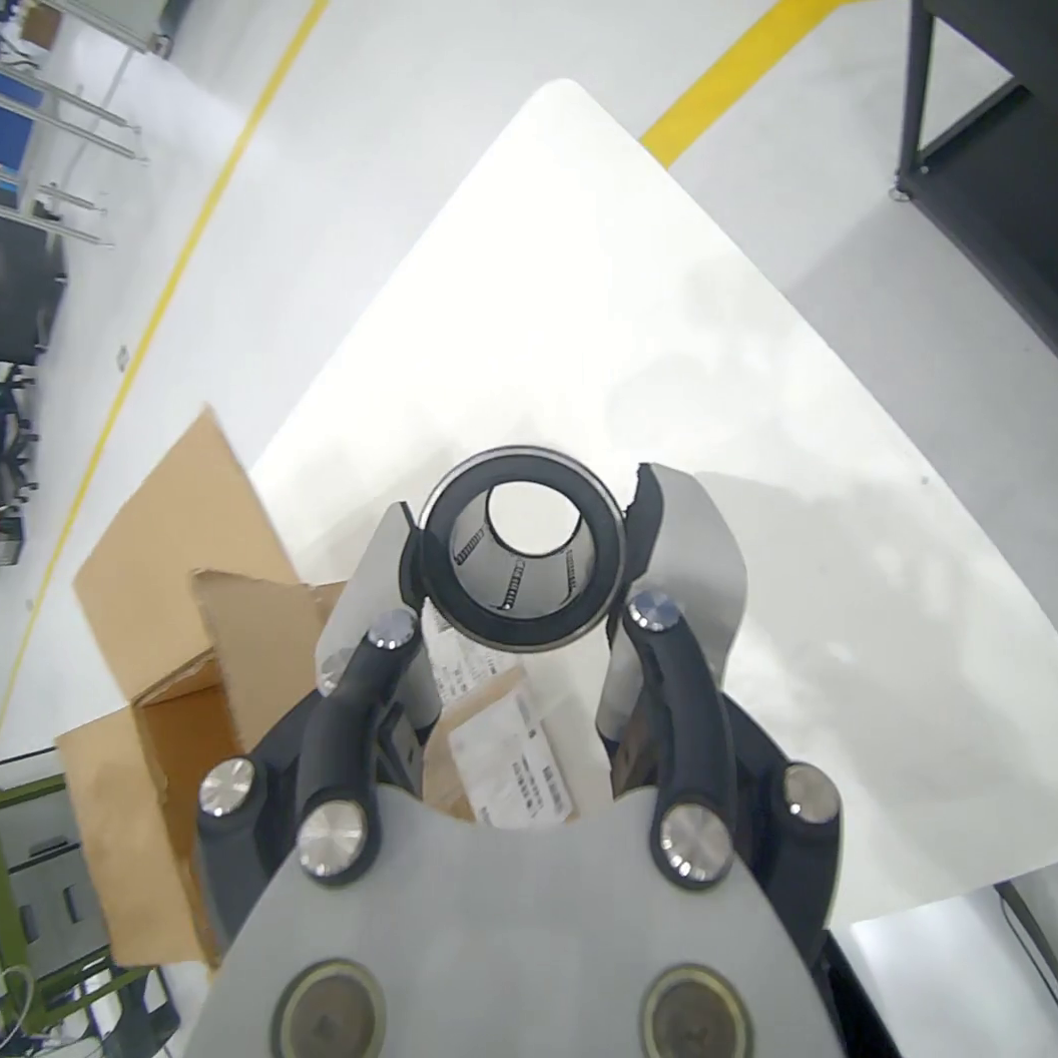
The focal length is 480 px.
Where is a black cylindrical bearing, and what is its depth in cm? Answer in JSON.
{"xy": [503, 596], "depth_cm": 11.9}
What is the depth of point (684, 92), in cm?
88.0
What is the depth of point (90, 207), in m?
2.57
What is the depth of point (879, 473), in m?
0.25
